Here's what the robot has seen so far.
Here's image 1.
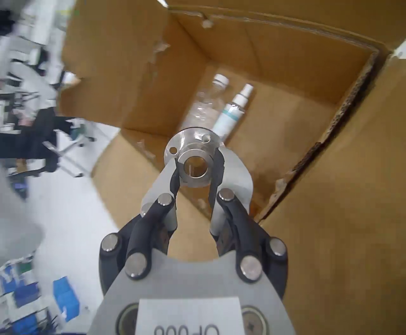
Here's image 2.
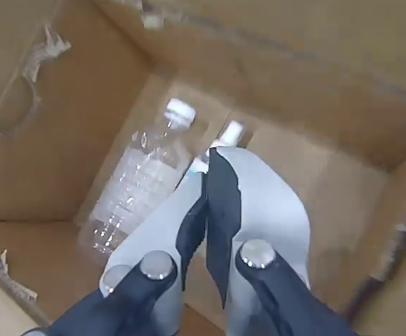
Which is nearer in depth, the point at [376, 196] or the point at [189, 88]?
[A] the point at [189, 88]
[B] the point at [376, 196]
[B]
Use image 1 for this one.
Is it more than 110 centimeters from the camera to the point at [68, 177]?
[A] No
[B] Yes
[B]
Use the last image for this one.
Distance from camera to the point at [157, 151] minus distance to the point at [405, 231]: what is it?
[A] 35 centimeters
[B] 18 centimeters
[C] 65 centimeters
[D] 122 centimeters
[B]
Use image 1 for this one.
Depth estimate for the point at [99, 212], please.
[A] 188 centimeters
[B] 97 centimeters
[A]
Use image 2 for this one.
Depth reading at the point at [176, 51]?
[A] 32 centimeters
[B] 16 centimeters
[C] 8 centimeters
[A]
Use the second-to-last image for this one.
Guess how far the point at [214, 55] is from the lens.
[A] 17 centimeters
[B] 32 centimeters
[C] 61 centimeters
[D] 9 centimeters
[B]
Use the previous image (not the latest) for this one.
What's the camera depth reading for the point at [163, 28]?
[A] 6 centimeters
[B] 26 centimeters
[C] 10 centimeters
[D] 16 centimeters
[B]
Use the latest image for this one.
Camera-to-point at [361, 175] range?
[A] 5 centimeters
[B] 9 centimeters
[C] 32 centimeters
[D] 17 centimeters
[C]
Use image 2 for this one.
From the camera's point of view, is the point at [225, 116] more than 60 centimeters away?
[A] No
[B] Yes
[A]
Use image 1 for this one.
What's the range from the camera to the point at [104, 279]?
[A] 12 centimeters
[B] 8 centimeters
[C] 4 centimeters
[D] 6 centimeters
[D]
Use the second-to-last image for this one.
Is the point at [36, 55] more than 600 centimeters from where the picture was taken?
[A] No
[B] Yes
[A]
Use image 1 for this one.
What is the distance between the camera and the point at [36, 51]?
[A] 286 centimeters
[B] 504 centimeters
[A]
